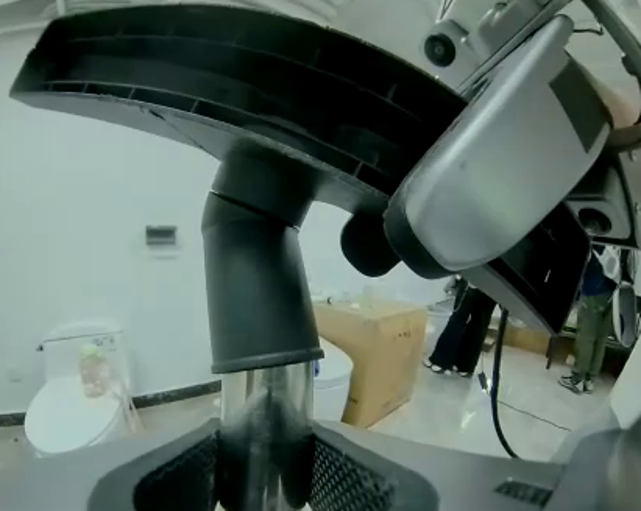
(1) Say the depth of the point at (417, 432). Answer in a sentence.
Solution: The point at (417, 432) sits about 109.4 cm away.
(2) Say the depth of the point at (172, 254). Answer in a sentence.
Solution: The point at (172, 254) sits about 116.1 cm away.
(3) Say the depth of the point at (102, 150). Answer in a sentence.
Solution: The point at (102, 150) sits about 90.0 cm away.
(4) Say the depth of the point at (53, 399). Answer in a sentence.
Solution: The point at (53, 399) sits about 36.4 cm away.
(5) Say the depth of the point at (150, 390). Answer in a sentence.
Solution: The point at (150, 390) sits about 100.6 cm away.
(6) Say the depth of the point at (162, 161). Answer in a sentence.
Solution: The point at (162, 161) sits about 113.1 cm away.
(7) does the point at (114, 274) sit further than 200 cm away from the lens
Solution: no
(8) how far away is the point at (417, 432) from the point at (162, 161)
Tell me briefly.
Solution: Approximately 209.8 cm.
